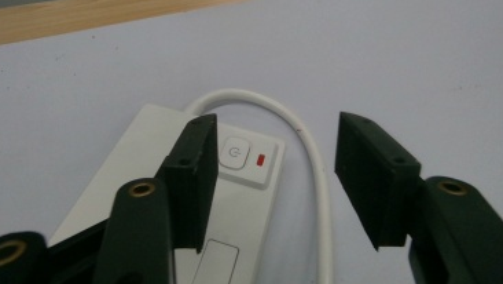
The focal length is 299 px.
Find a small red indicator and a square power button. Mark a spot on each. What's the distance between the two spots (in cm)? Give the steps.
Small red indicator: at (260, 159), depth: about 15.3 cm
Square power button: at (234, 149), depth: about 15.5 cm
Offset across the image: about 1.4 cm
Depth offset = 15.5 - 15.3 = 0.2 cm
Straight-line distance = sqrt(offset across the image^2 + depth offset^2) = sqrt(1.4^2 + 0.2^2) = 1.4 cm
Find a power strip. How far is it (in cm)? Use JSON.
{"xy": [238, 194], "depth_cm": 14.2}
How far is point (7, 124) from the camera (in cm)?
18.7
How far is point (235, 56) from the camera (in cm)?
24.3
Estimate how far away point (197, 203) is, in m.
0.075
